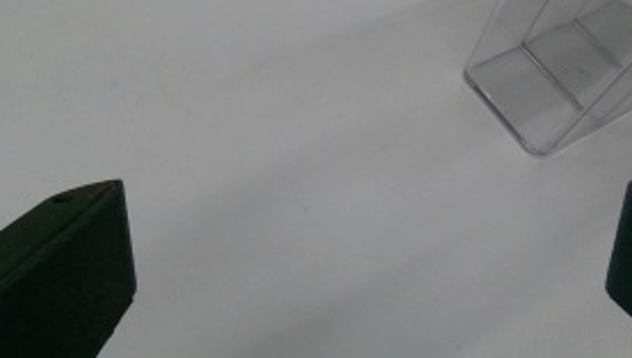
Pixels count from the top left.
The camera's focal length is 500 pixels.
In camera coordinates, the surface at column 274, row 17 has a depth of 10.1 inches.
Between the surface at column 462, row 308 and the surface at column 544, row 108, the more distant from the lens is the surface at column 544, row 108.
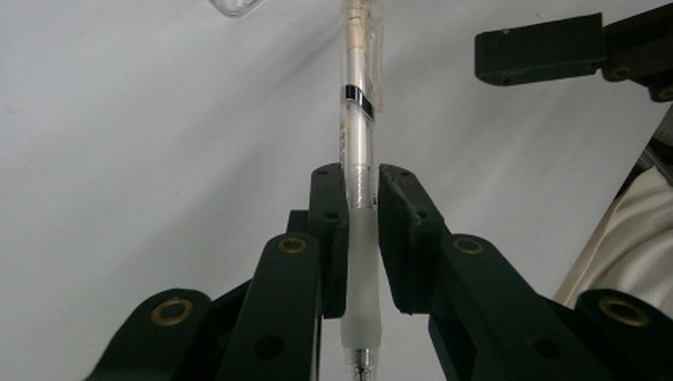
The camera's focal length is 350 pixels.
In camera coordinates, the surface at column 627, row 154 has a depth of 9.6 inches.
